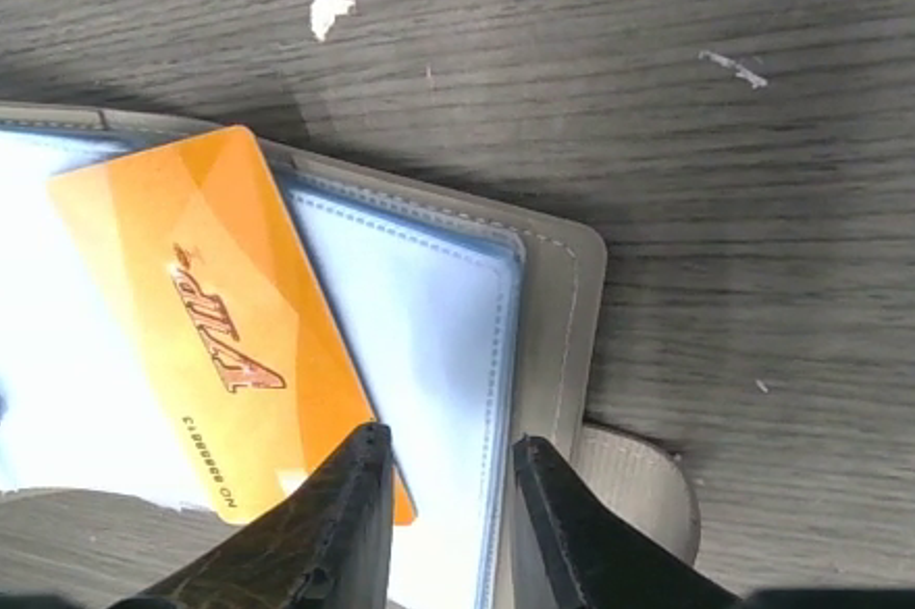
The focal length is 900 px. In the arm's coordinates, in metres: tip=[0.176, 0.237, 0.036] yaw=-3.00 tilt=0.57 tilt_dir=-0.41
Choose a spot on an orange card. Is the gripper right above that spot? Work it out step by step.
Orange card: pixel (177, 217)
Spot straight below the gripper: (482, 417)
Offset right in the picture ≈ -0.056 m
Offset up in the picture ≈ 0.029 m
Picture right, in the arm's axes = (cos(yaw), sin(yaw)) = (cos(-3.00), sin(-3.00)) = (-0.990, -0.141)
Picture up, in the arm's axes = (-sin(yaw), cos(yaw)) = (0.141, -0.990)
Move = offset right * picture right + offset up * picture up = -0.056 * (-0.990, -0.141) + 0.029 * (0.141, -0.990) = (0.060, -0.021) m
New position = tip + move = (0.176, 0.237) + (0.060, -0.021) = (0.236, 0.216) m
Distance to move = sqrt(0.060^2 + (-0.021)^2) = 0.064 m
Lined up (within 0.02 m)? 0.064 >= 0.02, so no
